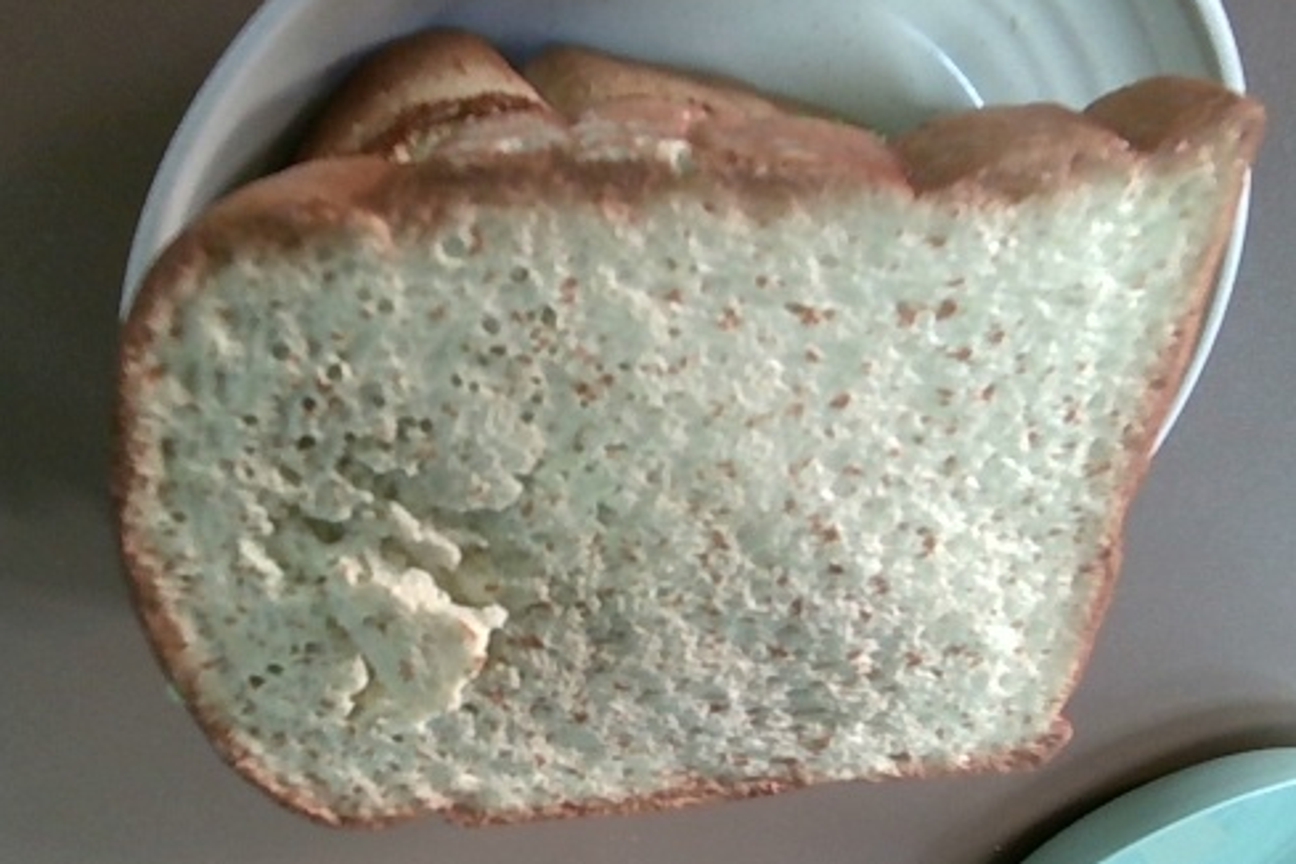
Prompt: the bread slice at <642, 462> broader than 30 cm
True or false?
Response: False.

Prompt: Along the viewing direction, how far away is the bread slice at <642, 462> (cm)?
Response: 12 cm.

